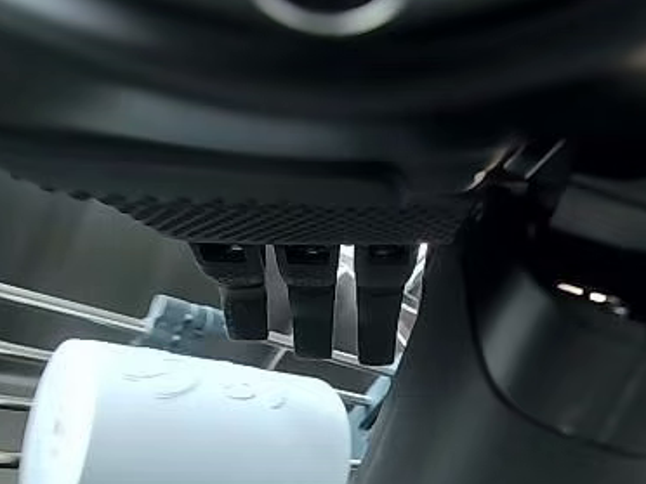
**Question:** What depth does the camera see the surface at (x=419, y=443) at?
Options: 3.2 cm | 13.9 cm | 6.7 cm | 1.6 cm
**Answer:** 6.7 cm

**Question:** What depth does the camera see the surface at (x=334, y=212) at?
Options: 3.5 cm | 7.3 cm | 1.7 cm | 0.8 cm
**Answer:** 7.3 cm

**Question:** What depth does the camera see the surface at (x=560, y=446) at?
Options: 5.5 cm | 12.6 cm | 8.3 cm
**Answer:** 5.5 cm

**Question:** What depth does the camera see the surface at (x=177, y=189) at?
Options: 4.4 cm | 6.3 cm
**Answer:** 6.3 cm

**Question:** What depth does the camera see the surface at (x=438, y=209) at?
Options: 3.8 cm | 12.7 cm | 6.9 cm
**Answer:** 6.9 cm

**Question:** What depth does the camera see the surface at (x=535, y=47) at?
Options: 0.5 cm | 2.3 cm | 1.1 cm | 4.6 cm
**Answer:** 4.6 cm

